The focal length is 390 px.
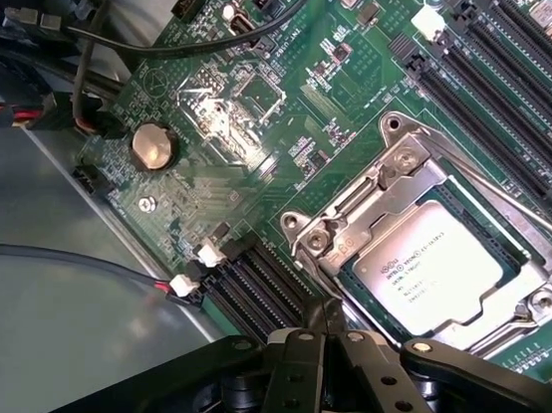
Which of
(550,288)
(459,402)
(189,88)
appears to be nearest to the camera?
(459,402)

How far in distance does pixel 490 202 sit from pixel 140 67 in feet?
0.51

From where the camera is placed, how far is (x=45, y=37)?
5.70 inches

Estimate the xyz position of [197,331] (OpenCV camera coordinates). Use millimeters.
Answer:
(-35, 57, 180)

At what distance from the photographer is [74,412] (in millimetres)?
72

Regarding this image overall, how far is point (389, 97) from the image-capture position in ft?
0.47

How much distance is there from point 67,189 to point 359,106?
13.7 centimetres

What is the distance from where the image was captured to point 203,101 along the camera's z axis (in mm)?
168

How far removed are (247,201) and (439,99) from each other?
0.09 m

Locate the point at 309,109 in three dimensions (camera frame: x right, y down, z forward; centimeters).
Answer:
(1.3, -3.8, 15.4)

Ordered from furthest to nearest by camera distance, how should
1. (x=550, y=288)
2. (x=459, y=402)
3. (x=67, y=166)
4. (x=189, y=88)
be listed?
(x=67, y=166), (x=189, y=88), (x=550, y=288), (x=459, y=402)

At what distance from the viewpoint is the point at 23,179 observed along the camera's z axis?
170 mm

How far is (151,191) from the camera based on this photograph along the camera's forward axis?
0.605 ft

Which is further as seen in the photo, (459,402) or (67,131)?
(67,131)

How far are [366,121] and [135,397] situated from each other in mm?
117

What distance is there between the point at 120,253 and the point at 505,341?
6.43 inches

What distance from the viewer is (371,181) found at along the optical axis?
145 millimetres

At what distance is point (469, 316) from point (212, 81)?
137 mm

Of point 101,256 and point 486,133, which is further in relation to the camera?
point 101,256

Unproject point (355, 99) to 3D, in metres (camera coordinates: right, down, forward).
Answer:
(0.030, -0.041, 0.147)

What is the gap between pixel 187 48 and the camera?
0.14 m

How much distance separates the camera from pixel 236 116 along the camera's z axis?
164 mm

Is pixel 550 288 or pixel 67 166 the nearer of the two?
pixel 550 288
